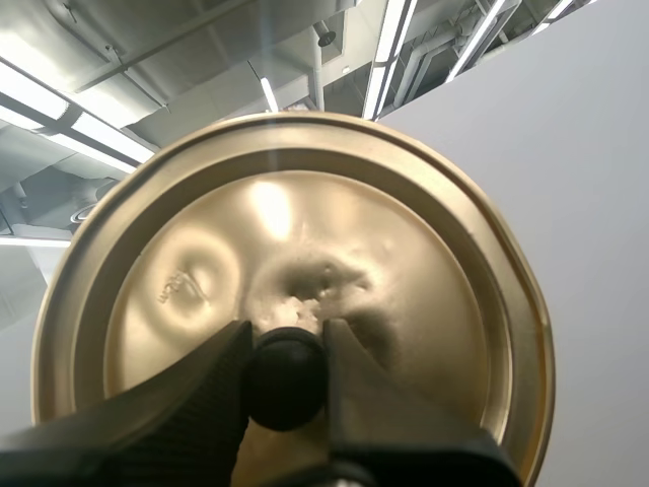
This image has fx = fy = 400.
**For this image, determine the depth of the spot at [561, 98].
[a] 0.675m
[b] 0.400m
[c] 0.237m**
[b]

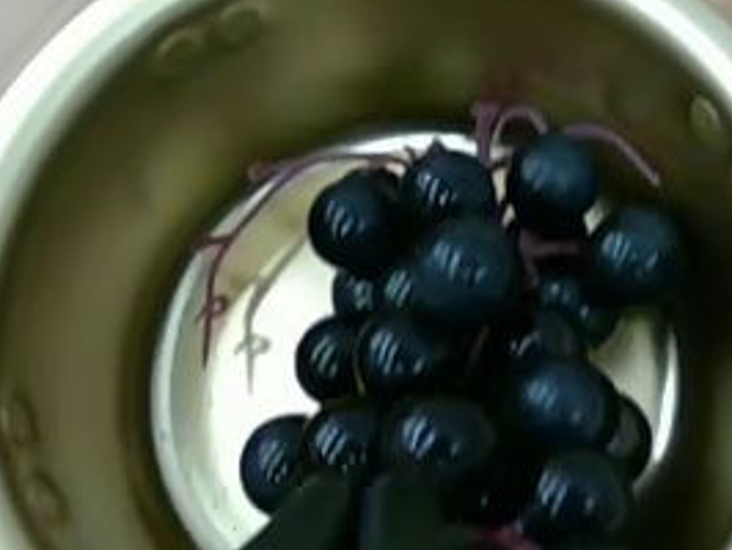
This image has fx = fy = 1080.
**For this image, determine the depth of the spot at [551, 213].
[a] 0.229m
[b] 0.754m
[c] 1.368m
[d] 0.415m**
[a]

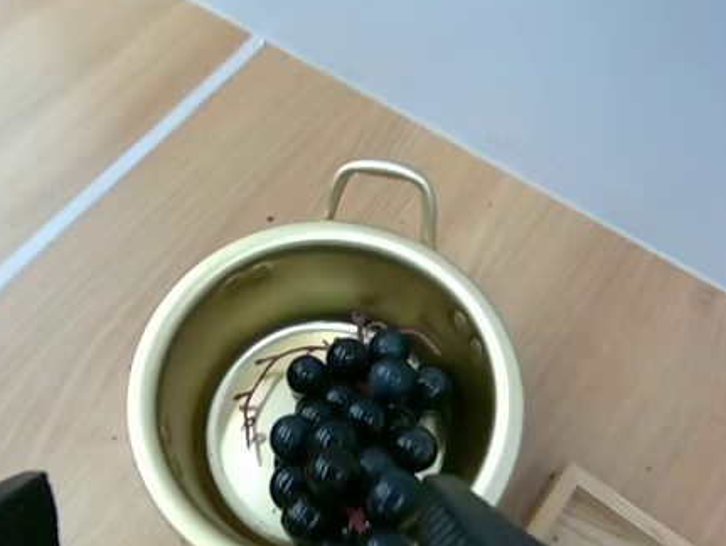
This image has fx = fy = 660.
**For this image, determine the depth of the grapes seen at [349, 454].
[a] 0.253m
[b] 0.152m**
[a]

